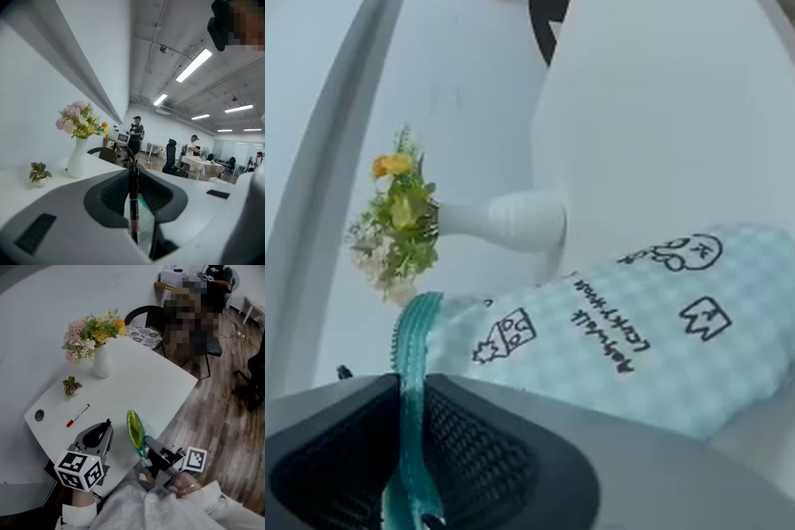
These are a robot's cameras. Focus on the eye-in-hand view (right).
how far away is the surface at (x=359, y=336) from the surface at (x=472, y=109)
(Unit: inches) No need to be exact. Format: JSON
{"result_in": 35}
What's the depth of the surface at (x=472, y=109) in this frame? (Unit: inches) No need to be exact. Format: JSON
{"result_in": 41}
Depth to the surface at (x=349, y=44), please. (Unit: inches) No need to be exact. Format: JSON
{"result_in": 38}
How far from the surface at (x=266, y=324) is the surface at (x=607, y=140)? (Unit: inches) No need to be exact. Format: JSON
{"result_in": 35}
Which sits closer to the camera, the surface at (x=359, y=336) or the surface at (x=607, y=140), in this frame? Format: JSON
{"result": "surface at (x=607, y=140)"}
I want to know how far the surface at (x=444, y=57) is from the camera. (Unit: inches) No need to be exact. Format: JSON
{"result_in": 44}
